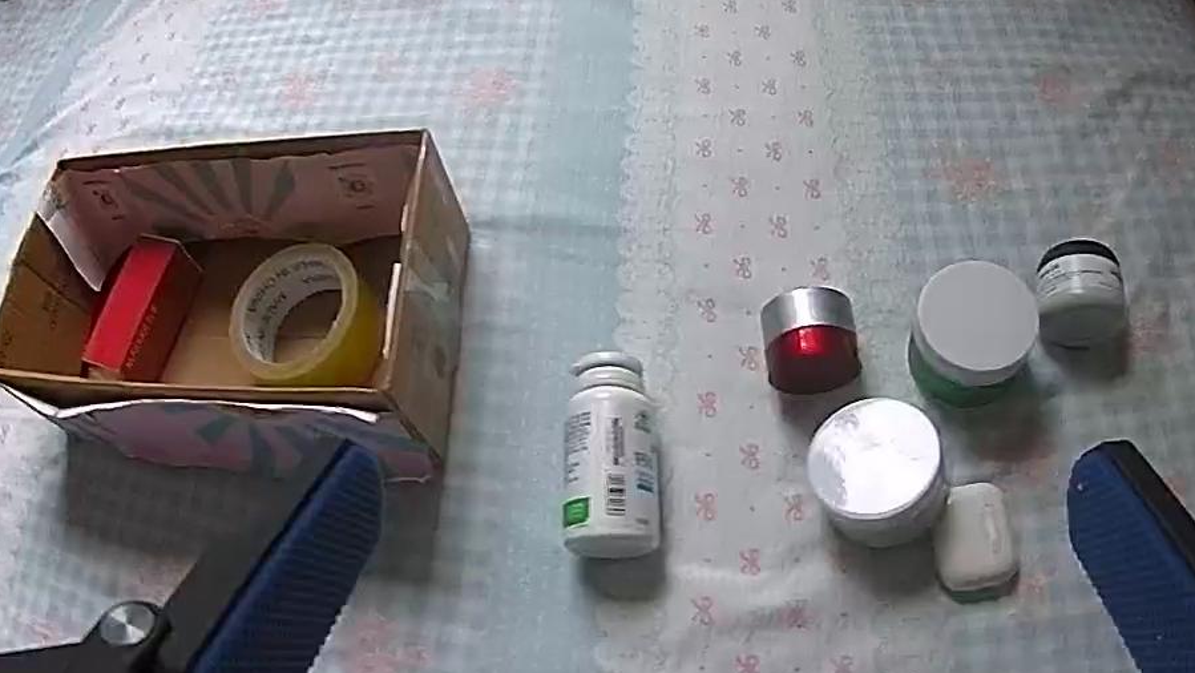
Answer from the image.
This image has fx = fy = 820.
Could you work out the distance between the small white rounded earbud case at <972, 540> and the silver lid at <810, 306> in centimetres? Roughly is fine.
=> 15
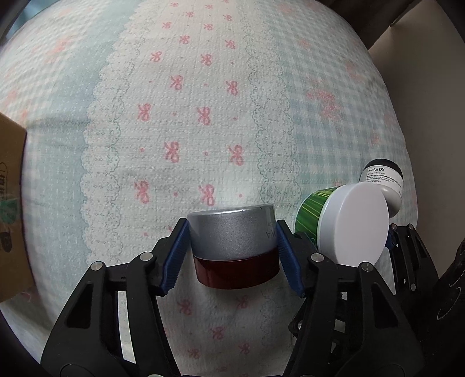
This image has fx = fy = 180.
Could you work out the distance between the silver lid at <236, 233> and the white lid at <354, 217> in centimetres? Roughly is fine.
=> 7
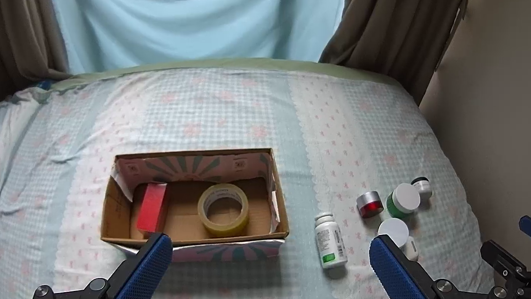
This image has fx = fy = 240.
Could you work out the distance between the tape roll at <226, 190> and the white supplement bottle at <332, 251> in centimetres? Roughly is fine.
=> 23
